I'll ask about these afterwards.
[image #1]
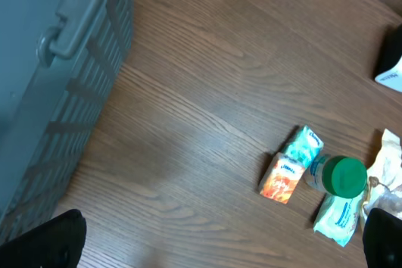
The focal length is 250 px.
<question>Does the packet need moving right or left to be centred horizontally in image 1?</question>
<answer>Left.</answer>
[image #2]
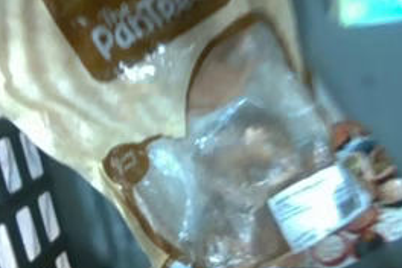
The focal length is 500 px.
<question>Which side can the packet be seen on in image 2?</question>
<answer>Left.</answer>
